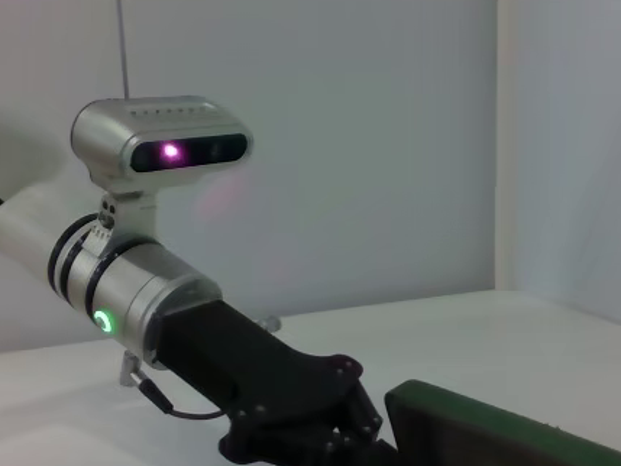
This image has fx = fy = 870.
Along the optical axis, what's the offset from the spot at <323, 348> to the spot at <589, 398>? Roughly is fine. That's about -154 millimetres.
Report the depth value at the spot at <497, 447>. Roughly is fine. Roughly 351 millimetres from the viewpoint.
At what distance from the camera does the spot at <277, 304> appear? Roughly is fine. 927 millimetres.
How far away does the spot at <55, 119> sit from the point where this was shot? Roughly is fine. 809 millimetres or so.
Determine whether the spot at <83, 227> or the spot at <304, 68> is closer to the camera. The spot at <83, 227>.
